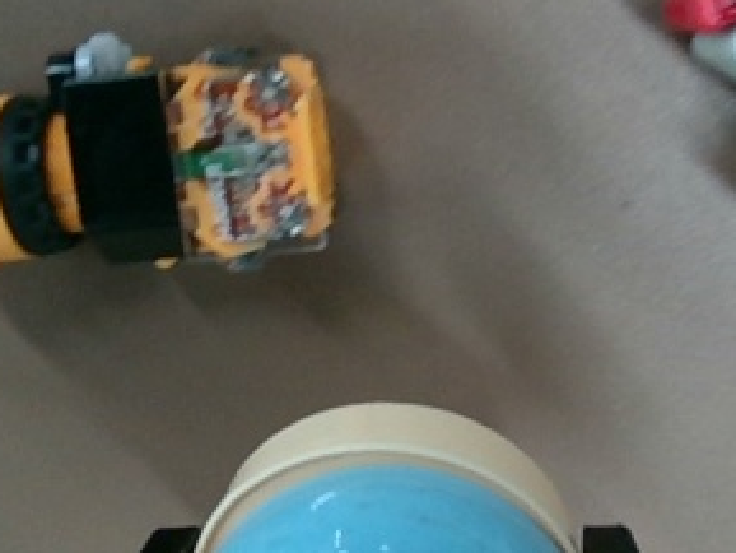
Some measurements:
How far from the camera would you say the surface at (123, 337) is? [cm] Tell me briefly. From the lens, the surface at (123, 337) is about 20.2 cm away.
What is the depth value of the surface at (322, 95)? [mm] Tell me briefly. From the lens, the surface at (322, 95) is about 184 mm away.
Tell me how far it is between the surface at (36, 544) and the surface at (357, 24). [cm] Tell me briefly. The surface at (36, 544) and the surface at (357, 24) are 12.6 cm apart.
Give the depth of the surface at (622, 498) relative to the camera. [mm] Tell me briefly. Along the camera's viewing axis, the surface at (622, 498) is 197 mm out.
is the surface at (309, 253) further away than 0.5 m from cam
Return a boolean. false
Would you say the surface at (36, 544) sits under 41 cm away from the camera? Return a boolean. true
